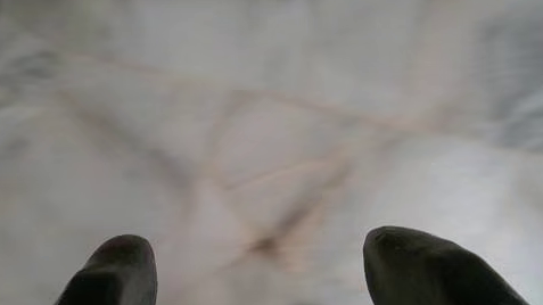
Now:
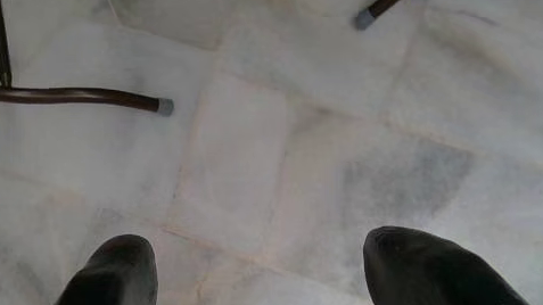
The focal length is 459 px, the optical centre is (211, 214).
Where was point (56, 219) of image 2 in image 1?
[186, 104]
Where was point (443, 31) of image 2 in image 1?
out of view
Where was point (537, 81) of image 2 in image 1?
out of view
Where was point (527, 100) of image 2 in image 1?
out of view
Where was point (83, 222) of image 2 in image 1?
[214, 104]
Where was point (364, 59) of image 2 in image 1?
out of view
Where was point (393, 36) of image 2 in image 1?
out of view
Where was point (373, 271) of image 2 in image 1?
on the gripper
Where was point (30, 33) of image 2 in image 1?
out of view
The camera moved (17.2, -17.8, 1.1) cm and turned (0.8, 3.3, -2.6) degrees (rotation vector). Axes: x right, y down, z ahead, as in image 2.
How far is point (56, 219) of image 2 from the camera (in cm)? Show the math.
Same point in image 1: (186, 104)
Lens distortion: small
Without the rotation = (186, 104) rotated by (-0.8, -3.3, 2.6) degrees = (164, 109)
Parallax in y = 109 − 219 = -110 px
Pixels from centre = 109 − 214 = -105 px
Depth = (focal length × move down − pixels from centre × move ahead) / parallax = (459 × (-17.8) − (-105) × 1.1) / (-110) = (-8170.2 − (-115.5)) / (-110) = -8054.7 / (-110) = 73.2 cm
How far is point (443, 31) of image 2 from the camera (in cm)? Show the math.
Same point in image 1: out of view, so can't triangulate
Depth ≈ 69.5 cm
